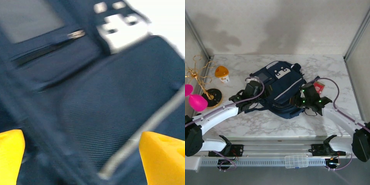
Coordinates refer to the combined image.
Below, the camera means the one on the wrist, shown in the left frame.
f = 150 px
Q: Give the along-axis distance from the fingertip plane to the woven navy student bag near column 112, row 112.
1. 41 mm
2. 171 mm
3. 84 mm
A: 3.
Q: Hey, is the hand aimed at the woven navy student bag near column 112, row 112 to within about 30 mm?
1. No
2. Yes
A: 1.
